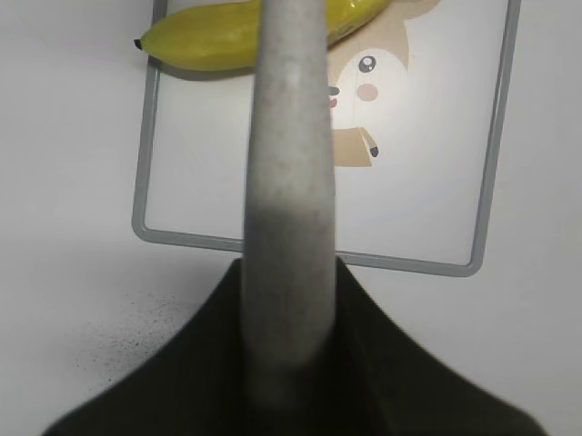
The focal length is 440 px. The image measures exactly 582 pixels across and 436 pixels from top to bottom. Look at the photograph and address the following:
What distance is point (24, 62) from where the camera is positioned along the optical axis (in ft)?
0.903

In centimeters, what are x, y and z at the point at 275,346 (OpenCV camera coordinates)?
(-0.3, 2.5, 7.8)

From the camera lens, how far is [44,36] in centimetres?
27.4

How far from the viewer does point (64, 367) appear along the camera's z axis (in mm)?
291

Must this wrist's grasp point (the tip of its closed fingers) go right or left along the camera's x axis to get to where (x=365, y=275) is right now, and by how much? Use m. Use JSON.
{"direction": "right", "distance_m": 0.048}

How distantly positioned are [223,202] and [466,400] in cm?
23.1

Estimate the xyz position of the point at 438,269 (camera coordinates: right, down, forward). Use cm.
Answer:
(9.4, 4.4, 28.8)

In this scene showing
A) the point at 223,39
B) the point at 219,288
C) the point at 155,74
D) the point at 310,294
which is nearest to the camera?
the point at 310,294

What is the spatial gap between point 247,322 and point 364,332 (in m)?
0.021

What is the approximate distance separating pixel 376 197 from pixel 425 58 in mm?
91

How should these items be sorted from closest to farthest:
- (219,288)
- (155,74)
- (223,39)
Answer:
1. (219,288)
2. (223,39)
3. (155,74)

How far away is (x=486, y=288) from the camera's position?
0.292 m

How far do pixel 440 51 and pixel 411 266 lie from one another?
13.6 cm

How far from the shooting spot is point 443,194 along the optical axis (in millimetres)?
283

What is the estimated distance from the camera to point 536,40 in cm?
27.9

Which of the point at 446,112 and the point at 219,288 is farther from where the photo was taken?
the point at 446,112

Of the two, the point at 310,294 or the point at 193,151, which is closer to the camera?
the point at 310,294

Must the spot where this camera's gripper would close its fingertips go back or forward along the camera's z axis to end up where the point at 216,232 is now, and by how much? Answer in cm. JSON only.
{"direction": "forward", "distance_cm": 16.1}

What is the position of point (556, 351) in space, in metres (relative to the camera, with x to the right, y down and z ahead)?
(0.174, 0.099, 0.296)

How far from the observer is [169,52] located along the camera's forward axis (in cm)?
24.7

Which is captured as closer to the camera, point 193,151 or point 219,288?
point 219,288

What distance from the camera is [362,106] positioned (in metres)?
0.278

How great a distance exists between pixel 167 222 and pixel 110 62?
0.104 meters

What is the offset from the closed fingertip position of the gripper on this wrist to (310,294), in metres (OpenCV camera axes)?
(0.004, -0.009, -0.043)

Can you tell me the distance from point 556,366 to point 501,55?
0.205m

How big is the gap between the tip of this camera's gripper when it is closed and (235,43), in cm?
16.9

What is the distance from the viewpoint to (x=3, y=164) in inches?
11.02
